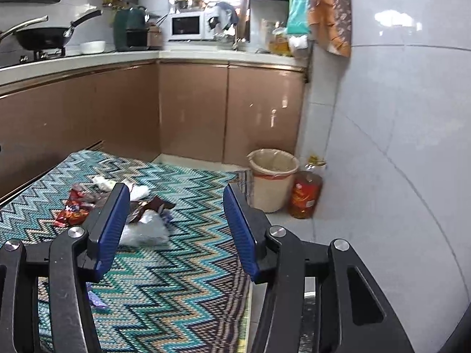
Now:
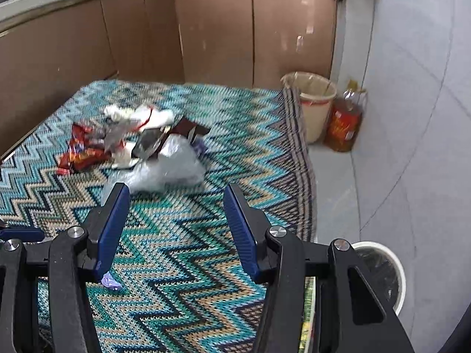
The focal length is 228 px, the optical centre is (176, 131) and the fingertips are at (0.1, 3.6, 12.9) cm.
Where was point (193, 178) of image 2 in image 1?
[161, 239]
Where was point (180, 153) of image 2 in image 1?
[152, 221]
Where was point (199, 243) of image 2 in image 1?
[163, 283]
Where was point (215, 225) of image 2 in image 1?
[175, 272]
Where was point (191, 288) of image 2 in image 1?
[156, 311]
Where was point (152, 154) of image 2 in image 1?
[132, 220]
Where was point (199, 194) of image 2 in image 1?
[164, 250]
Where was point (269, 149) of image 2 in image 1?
[220, 221]
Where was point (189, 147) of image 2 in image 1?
[159, 218]
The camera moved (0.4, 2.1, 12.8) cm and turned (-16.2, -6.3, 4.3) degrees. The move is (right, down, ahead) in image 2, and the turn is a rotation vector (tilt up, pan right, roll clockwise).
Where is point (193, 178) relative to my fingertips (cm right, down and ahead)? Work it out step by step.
In image 1: (161, 239)
Lens distortion: too large to triangulate
Estimated depth ≈ 29.3 cm
Right of the camera ≈ 2.2 cm
Down from the camera ≈ 6.2 cm
From the fingertips = (right, down, depth) - fingertips = (2.2, 6.2, 29.3) - (0.1, 3.6, 12.9) = (2.1, 2.6, 16.4) cm
Is that point where the fingertips would close? no
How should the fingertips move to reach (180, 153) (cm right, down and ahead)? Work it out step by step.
In image 1: (152, 221)
Lens distortion: small
Without the rotation = (152, 221) rotated by (16.2, 6.3, -4.3) degrees = (182, 153)
Shift in x = 182 - 180 = 2 px, too small to triangulate
Estimated depth ≈ 22.9 cm
Right of the camera = (x - centre x) × depth / focal length = (180 - 176) × 22.9 / 228 = 0.4 cm
Down from the camera = (y - centre y) × depth / focal length = (153 - 131) × 22.9 / 228 = 2.2 cm
From the fingertips = (right, down, depth) - fingertips = (0.4, 2.2, 22.9) - (0.1, 3.6, 12.9) = (0.3, -1.4, 10.0) cm
Is that point where the fingertips would close? no
